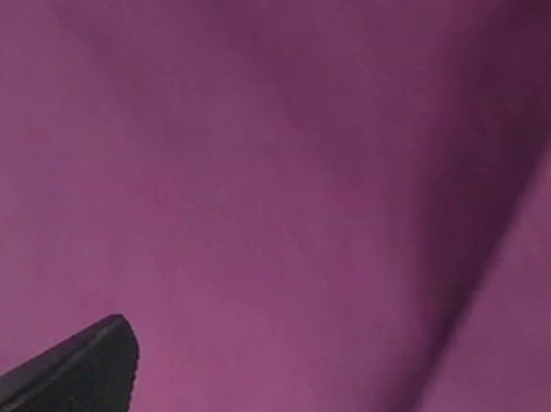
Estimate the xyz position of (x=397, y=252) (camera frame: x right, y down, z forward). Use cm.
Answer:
(4.0, 1.5, 25.8)

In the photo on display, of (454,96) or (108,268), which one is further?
(108,268)

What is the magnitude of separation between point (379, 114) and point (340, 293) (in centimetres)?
6.4

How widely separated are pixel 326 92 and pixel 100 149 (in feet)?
0.24

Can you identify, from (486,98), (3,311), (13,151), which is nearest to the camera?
(486,98)

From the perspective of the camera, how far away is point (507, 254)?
0.26 meters

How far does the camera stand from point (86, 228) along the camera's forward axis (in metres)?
0.27

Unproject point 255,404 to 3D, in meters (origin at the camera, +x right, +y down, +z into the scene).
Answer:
(-0.007, 0.073, 0.289)

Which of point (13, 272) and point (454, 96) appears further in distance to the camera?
point (13, 272)

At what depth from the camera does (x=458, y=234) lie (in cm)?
25.4

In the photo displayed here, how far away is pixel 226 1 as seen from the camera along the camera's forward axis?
23.2cm

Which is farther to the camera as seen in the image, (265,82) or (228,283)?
(228,283)

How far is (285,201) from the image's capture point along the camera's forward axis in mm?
255

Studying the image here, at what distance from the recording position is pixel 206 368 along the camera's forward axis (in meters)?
0.28

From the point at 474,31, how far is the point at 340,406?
0.14m

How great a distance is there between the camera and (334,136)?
0.24m

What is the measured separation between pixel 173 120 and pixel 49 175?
0.04 meters

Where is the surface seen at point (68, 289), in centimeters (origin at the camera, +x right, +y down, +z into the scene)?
(-6.9, 2.8, 27.6)

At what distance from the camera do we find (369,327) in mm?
271

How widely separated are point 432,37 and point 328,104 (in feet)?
0.12

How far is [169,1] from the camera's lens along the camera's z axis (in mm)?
234

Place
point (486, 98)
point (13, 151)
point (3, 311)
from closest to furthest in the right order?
point (486, 98)
point (13, 151)
point (3, 311)

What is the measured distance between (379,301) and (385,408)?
0.150 feet
